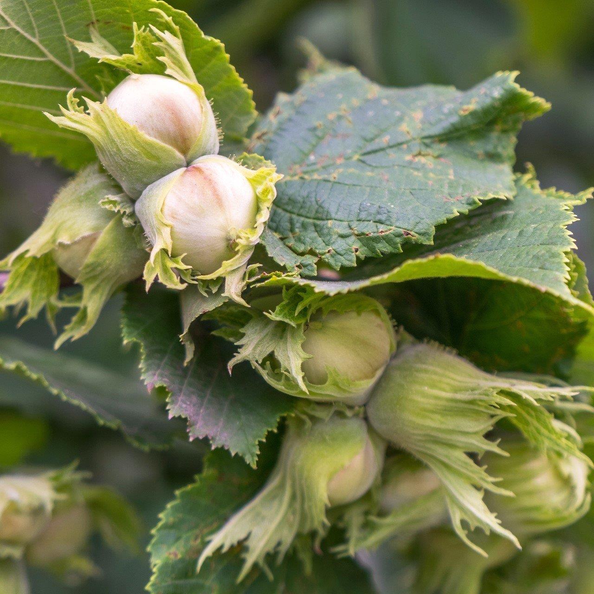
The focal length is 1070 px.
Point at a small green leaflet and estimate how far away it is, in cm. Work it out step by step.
Position in the image: (386, 161)
Edges: (279, 190), (547, 107)
Size in pixels = √((547 − 279)² + (190 − 107)²) = 281 px
Real size ≈ 5.6 cm
Distance from the camera = focal length × real size ÷ size in pixels = 1070 × 5.6 ÷ 281 = 21.3 cm
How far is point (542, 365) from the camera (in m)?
0.216
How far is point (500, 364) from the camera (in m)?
0.218
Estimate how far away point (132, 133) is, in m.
0.181
